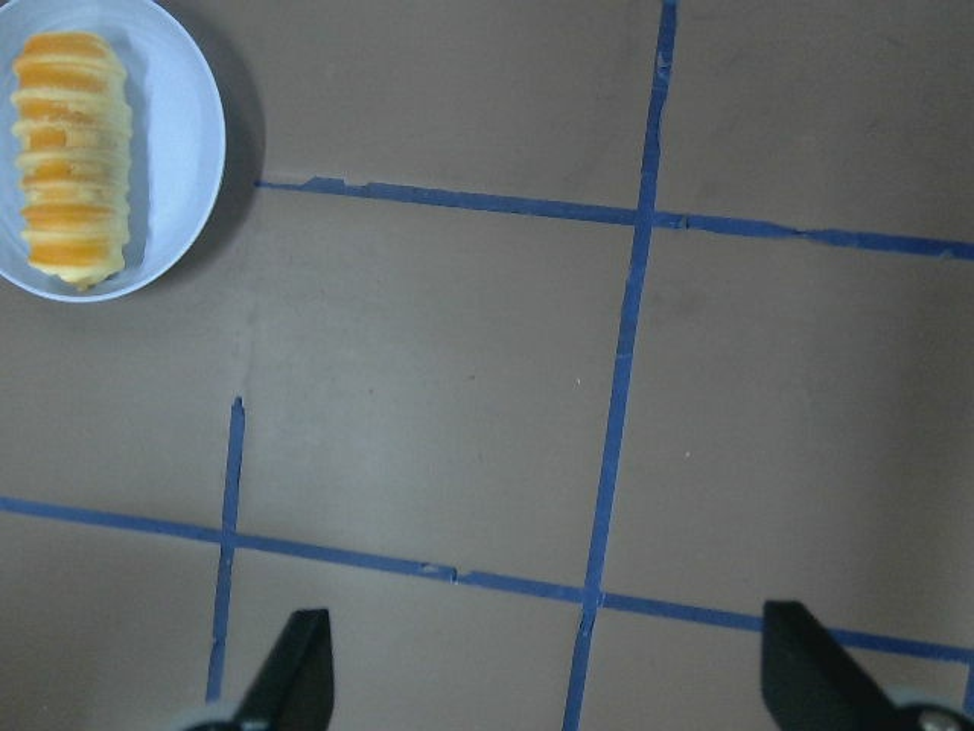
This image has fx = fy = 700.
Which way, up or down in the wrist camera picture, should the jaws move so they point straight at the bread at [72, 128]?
up
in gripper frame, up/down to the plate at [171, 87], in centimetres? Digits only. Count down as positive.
-21
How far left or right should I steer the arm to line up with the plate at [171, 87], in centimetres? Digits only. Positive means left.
22
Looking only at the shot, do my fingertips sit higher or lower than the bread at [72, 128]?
lower
